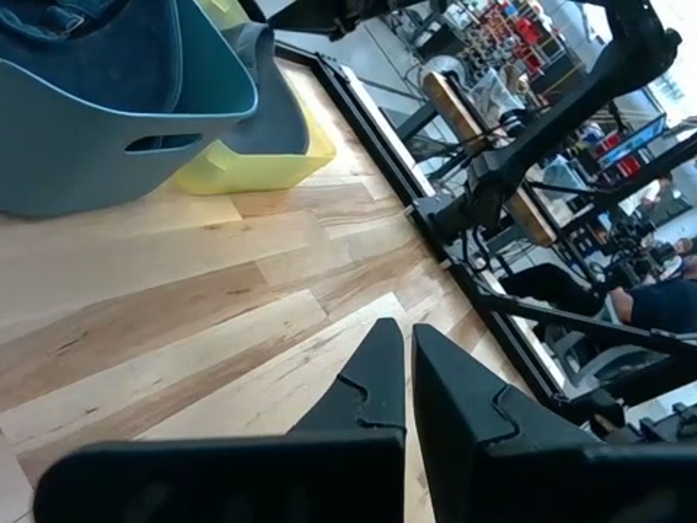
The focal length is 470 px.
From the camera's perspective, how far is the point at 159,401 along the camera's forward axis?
0.315 metres

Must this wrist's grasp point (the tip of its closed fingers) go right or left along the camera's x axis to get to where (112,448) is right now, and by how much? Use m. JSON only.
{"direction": "left", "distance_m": 0.035}

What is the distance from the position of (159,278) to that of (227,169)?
4.53 inches

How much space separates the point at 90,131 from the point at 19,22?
11.2 centimetres

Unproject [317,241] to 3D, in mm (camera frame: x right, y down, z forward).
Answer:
(-35, -22, 548)

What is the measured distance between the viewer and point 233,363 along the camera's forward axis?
372mm

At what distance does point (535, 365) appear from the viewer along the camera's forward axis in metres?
0.773

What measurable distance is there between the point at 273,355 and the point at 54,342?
6.45 inches

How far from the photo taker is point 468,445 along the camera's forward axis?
2.56 inches

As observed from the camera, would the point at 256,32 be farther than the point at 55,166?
Yes

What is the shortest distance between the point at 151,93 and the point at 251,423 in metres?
0.260

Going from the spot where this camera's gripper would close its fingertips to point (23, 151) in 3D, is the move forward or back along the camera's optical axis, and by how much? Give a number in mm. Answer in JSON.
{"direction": "forward", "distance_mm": 157}

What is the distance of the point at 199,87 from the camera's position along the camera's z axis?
0.390 meters

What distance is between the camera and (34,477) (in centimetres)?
24.9

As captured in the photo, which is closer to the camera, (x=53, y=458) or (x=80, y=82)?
(x=53, y=458)

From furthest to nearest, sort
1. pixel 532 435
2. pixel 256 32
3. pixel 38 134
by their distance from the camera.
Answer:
pixel 256 32
pixel 38 134
pixel 532 435

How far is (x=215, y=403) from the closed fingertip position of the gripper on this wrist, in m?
0.272

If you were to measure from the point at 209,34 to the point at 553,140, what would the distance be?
48.5 centimetres

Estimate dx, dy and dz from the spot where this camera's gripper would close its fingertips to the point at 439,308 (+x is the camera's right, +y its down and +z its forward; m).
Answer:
(0.115, 0.048, 0.567)

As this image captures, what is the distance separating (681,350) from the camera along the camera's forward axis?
628mm

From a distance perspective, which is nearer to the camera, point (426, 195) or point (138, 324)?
point (138, 324)

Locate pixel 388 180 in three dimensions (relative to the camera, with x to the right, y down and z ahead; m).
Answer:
(0.070, -0.138, 0.807)

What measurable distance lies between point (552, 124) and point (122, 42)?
0.535 meters

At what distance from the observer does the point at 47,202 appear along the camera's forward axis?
0.309 metres

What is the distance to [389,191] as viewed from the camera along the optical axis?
789mm

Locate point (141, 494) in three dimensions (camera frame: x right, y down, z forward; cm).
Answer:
(-1.6, 1.8, 3.7)

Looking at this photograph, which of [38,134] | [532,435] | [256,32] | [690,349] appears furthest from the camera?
[690,349]
